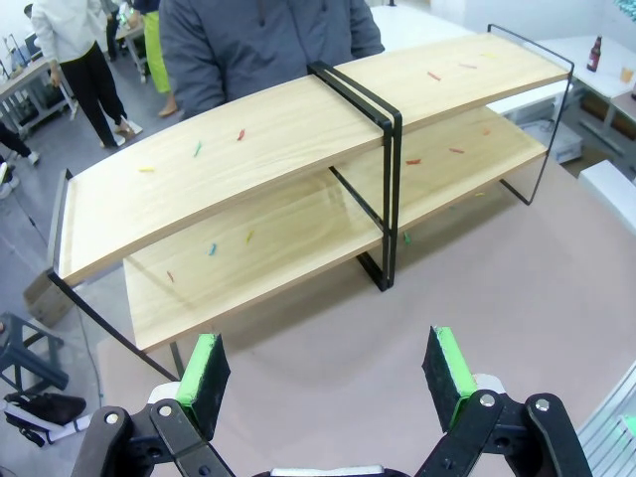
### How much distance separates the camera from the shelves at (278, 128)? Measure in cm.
Approximately 42.1 cm.

